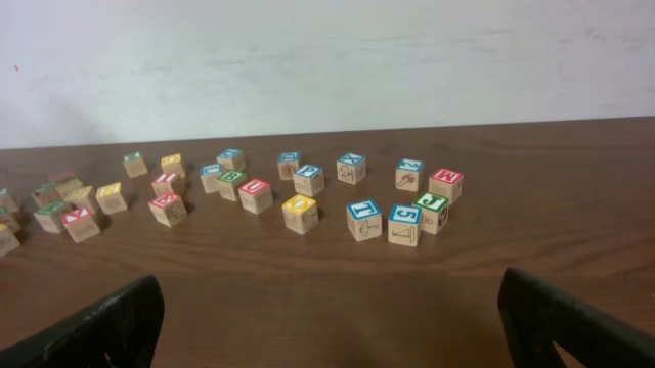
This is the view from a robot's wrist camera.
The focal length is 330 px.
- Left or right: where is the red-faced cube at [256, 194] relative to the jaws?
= left
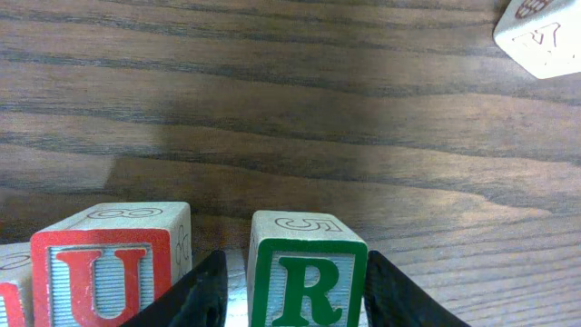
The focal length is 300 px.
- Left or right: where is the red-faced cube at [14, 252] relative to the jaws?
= left
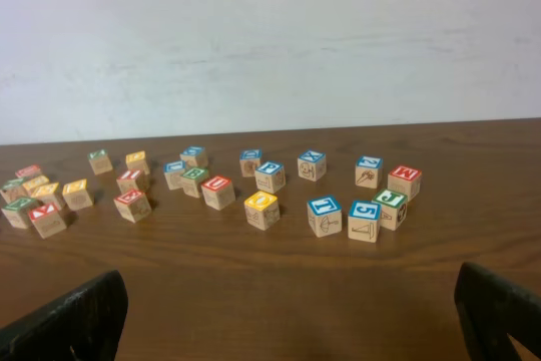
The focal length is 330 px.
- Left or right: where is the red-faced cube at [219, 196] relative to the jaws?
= left
